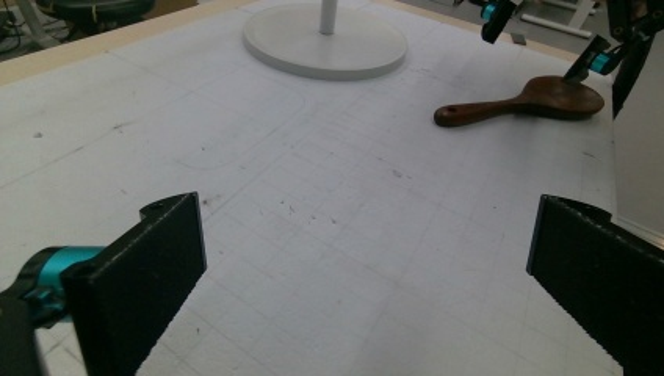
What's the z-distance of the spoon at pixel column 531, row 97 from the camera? around 38 centimeters
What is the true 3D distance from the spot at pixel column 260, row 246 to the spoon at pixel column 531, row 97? around 35 centimeters
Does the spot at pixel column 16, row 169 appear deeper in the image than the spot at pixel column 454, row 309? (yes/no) yes
